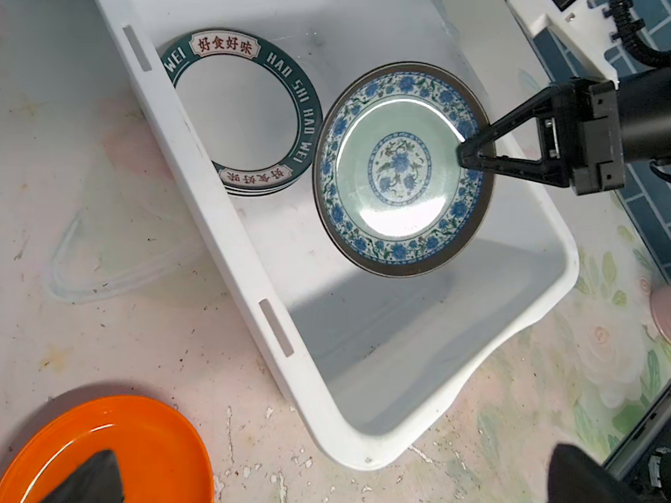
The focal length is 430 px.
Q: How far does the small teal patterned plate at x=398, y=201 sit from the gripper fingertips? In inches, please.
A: 10.0 in.
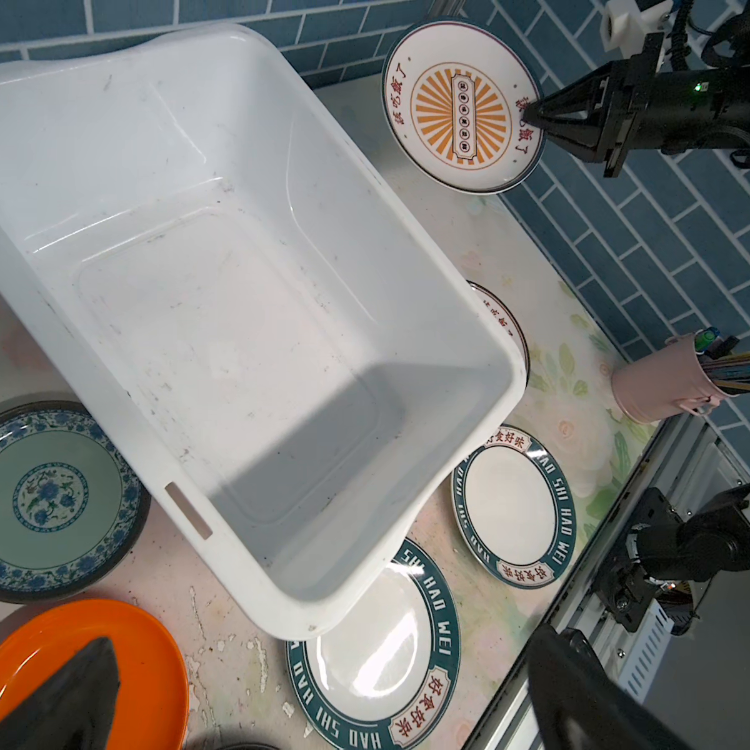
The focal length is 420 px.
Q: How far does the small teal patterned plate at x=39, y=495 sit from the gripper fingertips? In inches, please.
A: 13.5 in.
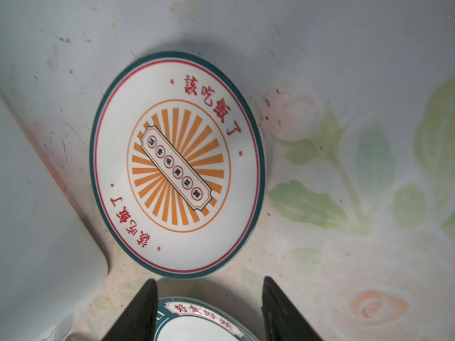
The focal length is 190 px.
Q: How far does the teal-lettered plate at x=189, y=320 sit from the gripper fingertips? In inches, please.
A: 4.9 in.
